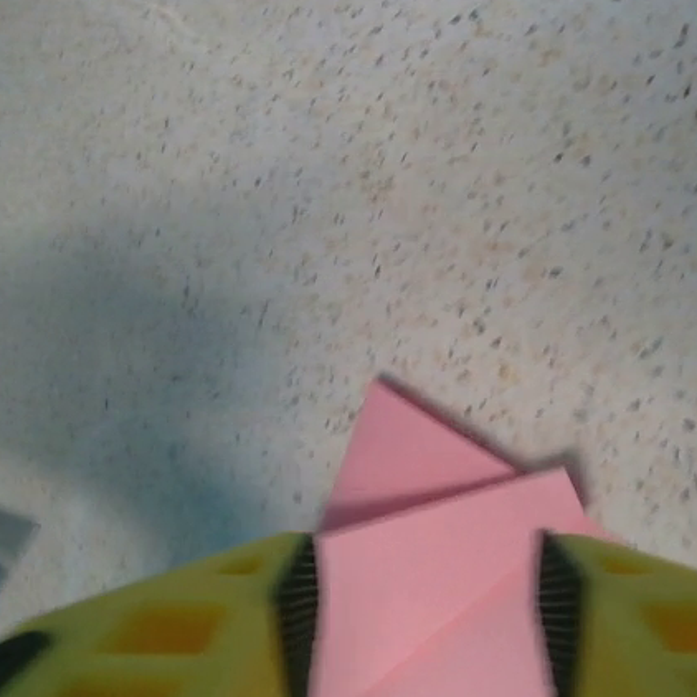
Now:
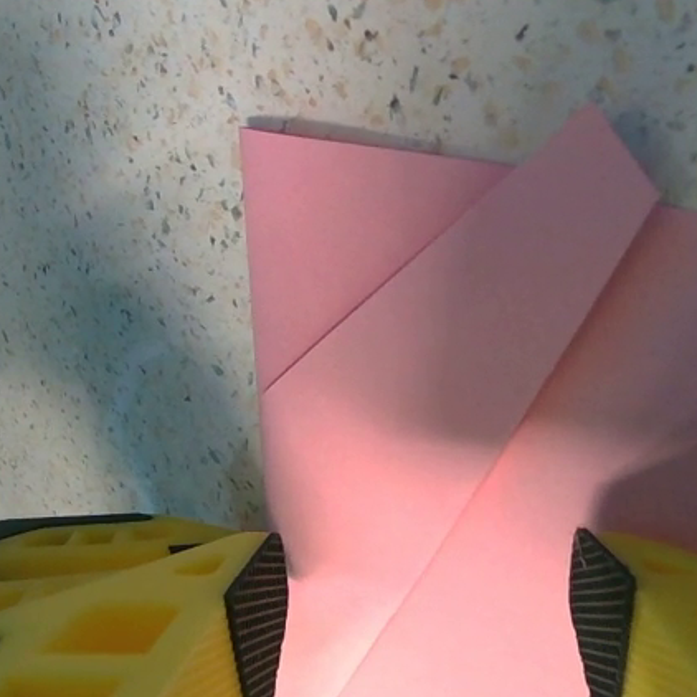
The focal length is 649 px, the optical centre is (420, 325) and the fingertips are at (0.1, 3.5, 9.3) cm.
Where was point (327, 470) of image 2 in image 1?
[359, 582]
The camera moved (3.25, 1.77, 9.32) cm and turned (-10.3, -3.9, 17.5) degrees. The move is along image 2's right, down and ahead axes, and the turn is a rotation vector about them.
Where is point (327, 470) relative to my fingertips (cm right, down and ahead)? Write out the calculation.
In image 1: (359, 582)
Lens distortion: small
Without the rotation = (359, 582) rotated by (10.3, 3.9, -17.5) degrees = (463, 456)
Parallax in x = 463 - 327 = 136 px
Pixels from centre = 463 - 420 = 43 px
Depth = (focal length * move right - pixels from centre * move ahead) / parallax = (649 * 3.25 - 43 * 9.32) / 136 = (2109.25 - 400.76) / 136 = 1708.49 / 136 = 12.6 cm
Right of the camera = (x - centre x) * depth / focal length = (327 - 420) * 12.6 / 649 = -1.8 cm
Down from the camera = (y - centre y) * depth / focal length = (470 - 325) * 12.6 / 649 = 2.8 cm
Offset = (right, down, depth) - fingertips = (-1.8, 2.8, 12.6) - (0.1, 3.5, 9.3) = (-1.9, -0.7, 3.3) cm
If I closed now, would that point be between the fingertips? no
